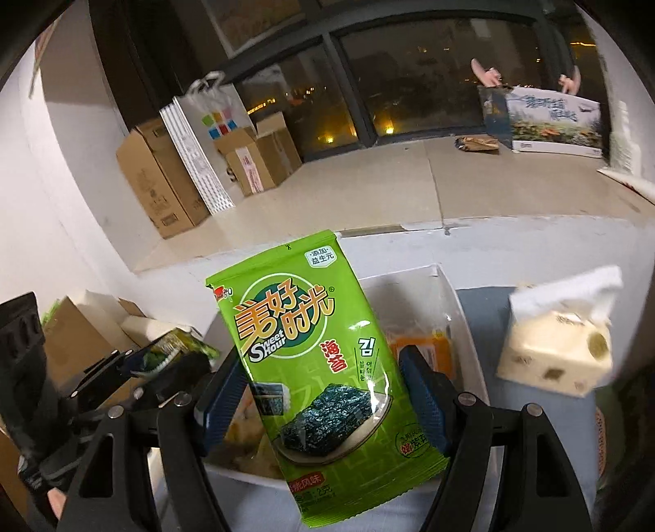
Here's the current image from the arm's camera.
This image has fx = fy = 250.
- the point at x=368, y=188 vs pixel x=441, y=136, which is further away
- Pixel x=441, y=136.
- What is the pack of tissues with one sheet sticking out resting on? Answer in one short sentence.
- It is resting on a grey-blue surface.
- Please report the distance between the lens and pixel x=430, y=179. Round it.
- Approx. 39 cm.
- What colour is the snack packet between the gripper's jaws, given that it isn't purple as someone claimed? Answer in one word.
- Green
- Give the depth of pixel x=149, y=285 relative to the camera. Round it.
- Approx. 69 cm.
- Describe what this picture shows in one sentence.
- A black gripper holds a green snack packet above a white bin, with tissues to the right and cardboard boxes on a windowsill behind, where dark windows show lights outside.
